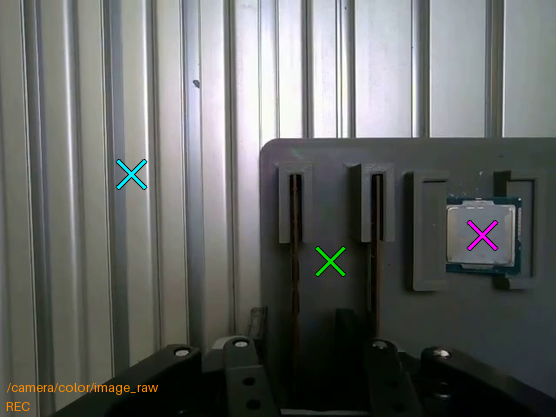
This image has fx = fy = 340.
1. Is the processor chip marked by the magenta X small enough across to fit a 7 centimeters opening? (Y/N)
Y
